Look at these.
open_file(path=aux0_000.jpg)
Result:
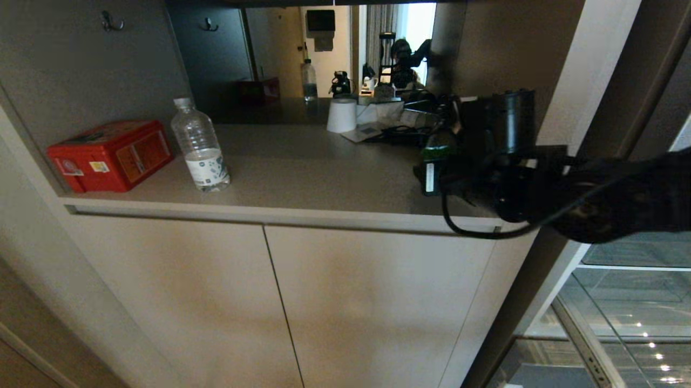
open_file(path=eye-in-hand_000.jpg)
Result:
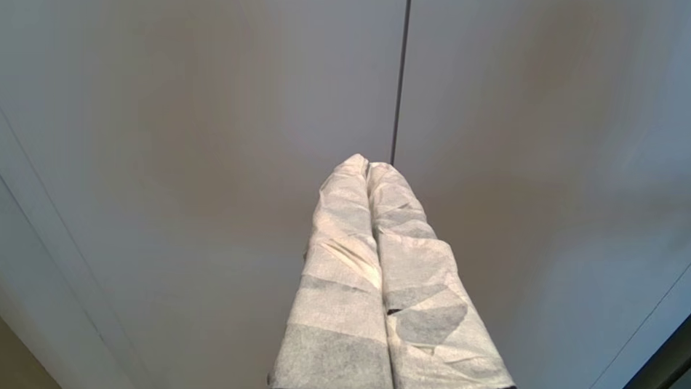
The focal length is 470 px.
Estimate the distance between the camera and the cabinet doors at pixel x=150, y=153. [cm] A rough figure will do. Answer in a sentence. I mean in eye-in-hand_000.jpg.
The cabinet doors at pixel x=150, y=153 sit about 66 centimeters away.
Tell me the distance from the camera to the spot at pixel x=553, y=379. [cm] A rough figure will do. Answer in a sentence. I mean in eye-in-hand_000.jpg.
I'd say 111 centimeters.
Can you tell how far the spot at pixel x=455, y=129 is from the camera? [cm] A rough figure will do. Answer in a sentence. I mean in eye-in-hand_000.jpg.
It's 63 centimeters away.
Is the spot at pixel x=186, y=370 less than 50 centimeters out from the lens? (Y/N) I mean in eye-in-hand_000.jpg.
N.
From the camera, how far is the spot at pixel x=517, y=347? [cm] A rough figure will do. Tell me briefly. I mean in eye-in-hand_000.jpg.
Around 101 centimeters.
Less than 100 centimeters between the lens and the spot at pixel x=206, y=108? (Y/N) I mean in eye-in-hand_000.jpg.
Y.
